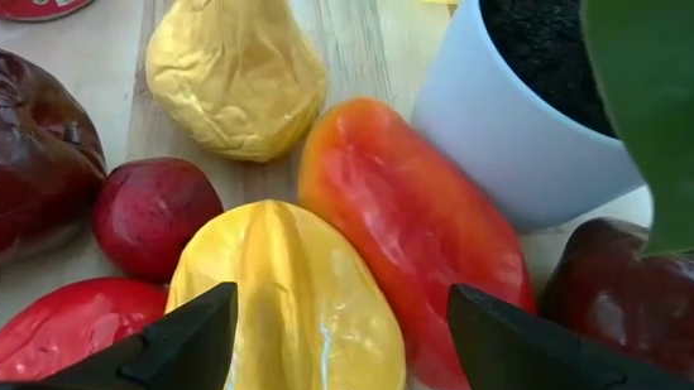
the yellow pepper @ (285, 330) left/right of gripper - left
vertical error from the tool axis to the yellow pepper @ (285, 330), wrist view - down by 0.8cm
